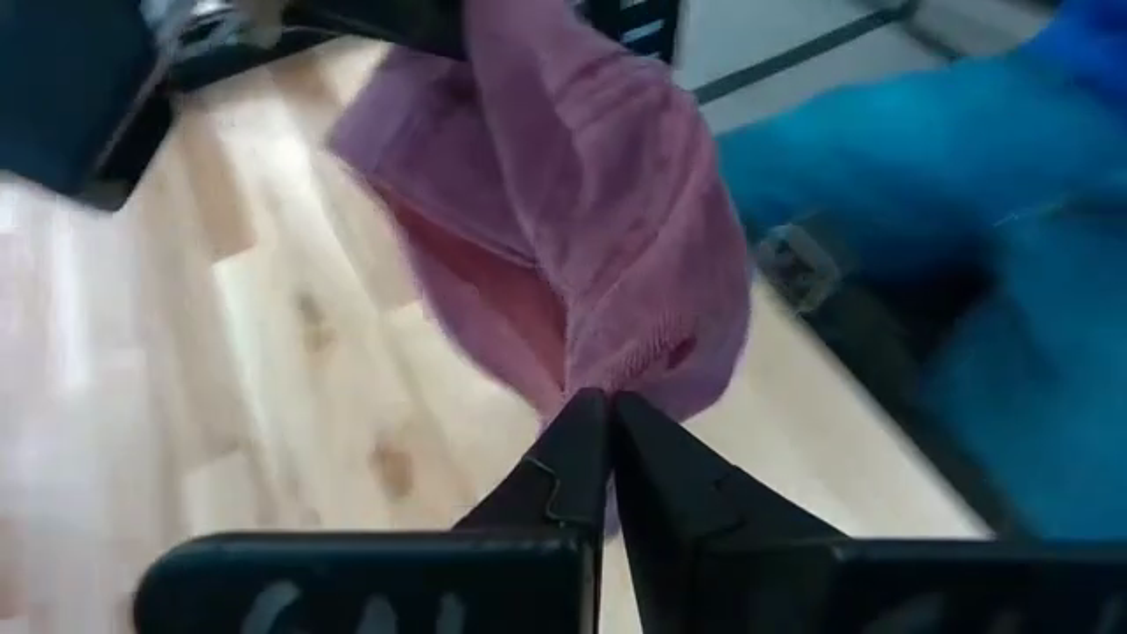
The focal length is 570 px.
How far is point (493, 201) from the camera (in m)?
0.18
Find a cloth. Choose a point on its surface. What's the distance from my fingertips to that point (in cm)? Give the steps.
Where the fingertips would meet: pixel (620, 422), depth ~ 11.0 cm
Cloth: pixel (534, 152), depth ~ 15.1 cm
Forward = object depth - fingertip depth = 15.1 - 11.0 = 4.1 cm
Right of the fingertips ~ -1.9 cm
Down from the fingertips ~ -6.4 cm
Straight-line distance = sqrt(forward**2 + right**2 + down**2) = sqrt(4.1**2 + (-1.9)**2 + (-6.4)**2) = 7.8 cm
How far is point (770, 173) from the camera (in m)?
0.56
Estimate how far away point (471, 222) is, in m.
0.18
